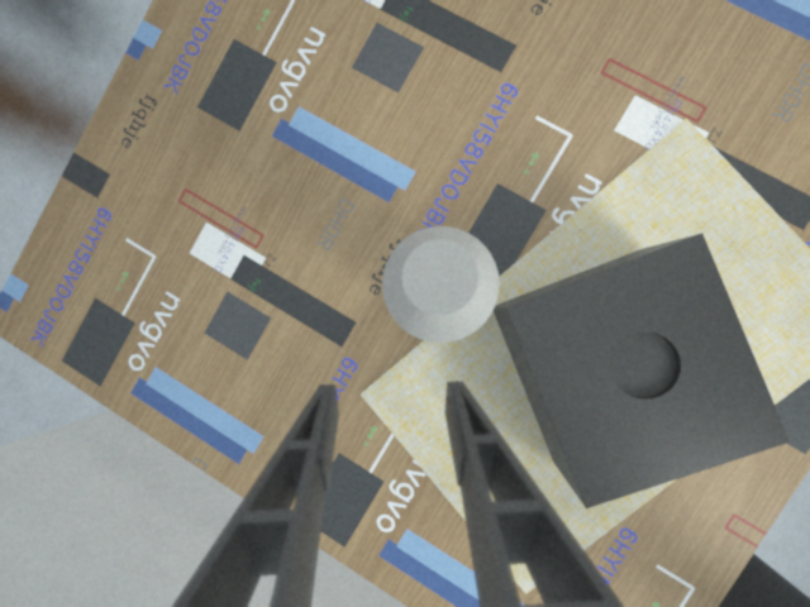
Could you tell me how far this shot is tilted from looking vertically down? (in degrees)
5°
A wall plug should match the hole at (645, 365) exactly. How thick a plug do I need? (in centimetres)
5 cm
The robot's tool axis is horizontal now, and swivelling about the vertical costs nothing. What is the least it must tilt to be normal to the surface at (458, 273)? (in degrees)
90°
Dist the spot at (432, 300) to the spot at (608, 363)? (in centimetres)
18 cm
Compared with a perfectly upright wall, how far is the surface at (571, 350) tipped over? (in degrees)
90°
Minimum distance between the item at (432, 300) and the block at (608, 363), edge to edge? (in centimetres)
2 cm
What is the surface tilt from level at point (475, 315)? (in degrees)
65°
